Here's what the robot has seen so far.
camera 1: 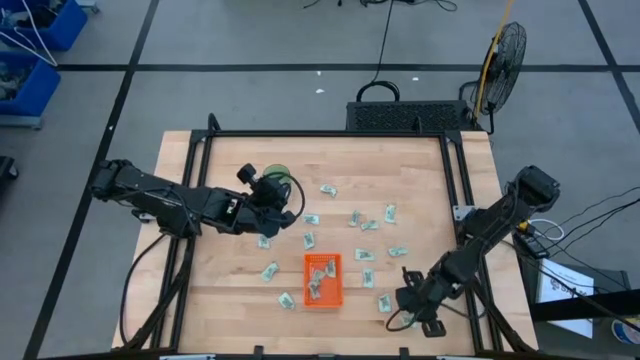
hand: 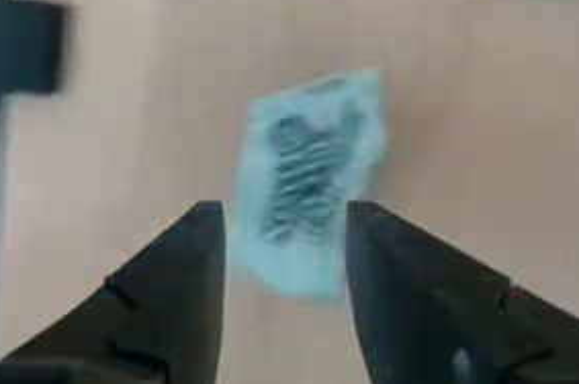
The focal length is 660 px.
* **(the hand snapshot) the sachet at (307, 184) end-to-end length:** 50 mm.
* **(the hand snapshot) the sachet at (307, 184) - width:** 29 mm.
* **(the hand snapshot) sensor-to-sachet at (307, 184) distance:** 148 mm.
